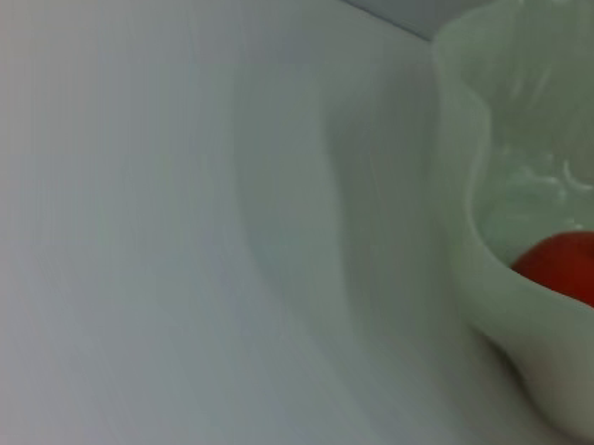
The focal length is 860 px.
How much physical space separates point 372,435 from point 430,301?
65mm

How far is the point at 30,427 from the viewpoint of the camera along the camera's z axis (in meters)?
0.192

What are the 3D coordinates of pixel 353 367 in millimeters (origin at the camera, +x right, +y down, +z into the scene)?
(17, 44, 259)

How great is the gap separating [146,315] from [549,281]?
13.6cm

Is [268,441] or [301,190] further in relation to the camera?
[301,190]

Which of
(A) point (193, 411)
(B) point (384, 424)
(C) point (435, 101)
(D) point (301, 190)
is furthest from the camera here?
(C) point (435, 101)

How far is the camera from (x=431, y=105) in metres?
0.374

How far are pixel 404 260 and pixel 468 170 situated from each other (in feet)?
0.169

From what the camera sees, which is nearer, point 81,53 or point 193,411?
point 193,411

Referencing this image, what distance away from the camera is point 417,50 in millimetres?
395

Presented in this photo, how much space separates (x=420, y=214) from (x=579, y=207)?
0.103m

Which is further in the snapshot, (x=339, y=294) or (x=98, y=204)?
(x=339, y=294)

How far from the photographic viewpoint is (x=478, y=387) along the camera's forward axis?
0.286 meters

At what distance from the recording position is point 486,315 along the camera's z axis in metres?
0.275

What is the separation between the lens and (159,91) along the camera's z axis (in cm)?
28.0

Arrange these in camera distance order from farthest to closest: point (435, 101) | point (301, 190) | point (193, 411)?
point (435, 101) > point (301, 190) > point (193, 411)

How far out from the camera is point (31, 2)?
270 millimetres

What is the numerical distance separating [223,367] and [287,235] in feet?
0.192

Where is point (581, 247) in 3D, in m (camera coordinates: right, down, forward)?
(0.096, 0.008, 0.295)

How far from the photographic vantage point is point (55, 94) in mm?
253

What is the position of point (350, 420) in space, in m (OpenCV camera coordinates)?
(0.015, 0.056, 0.247)

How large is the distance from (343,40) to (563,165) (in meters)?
0.117

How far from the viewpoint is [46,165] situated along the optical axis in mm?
236
